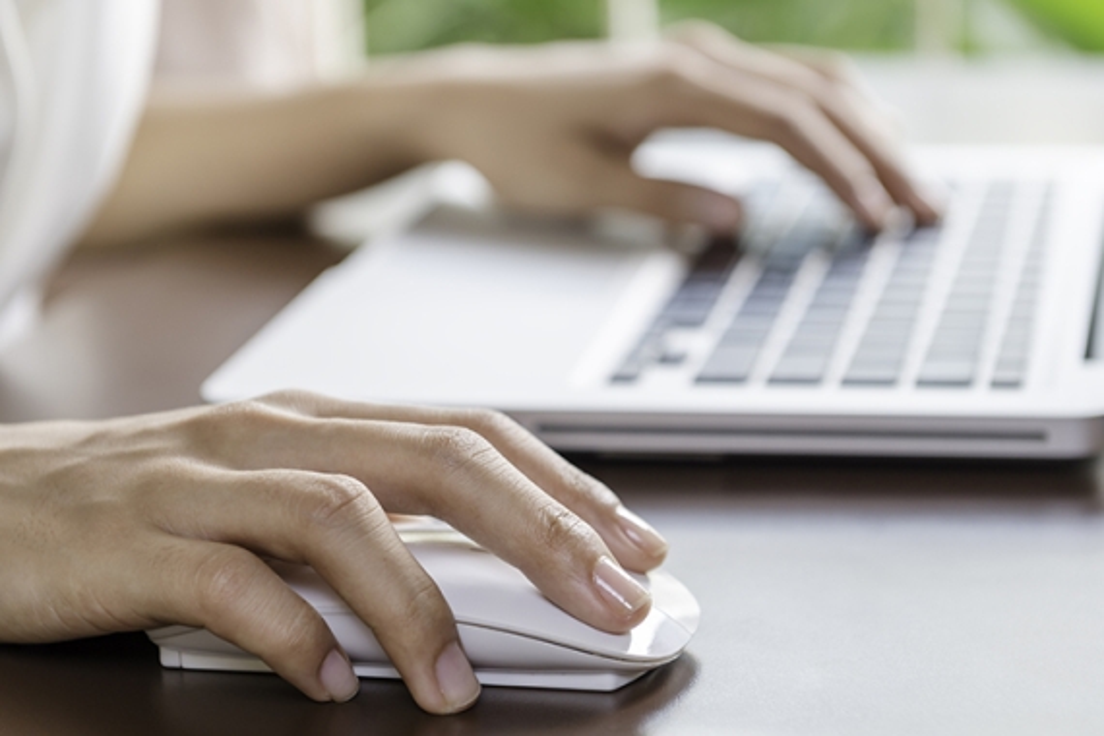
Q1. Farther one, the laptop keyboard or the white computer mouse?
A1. The more distant is the laptop keyboard.

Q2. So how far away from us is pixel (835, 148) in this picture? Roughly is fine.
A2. 70 cm or so.

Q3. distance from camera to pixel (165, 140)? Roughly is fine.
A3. Maybe 80 cm.

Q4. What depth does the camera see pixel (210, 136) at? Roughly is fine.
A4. I'd estimate 79 cm.

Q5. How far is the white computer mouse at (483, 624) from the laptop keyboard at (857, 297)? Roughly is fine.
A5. My estimate is 22 cm.

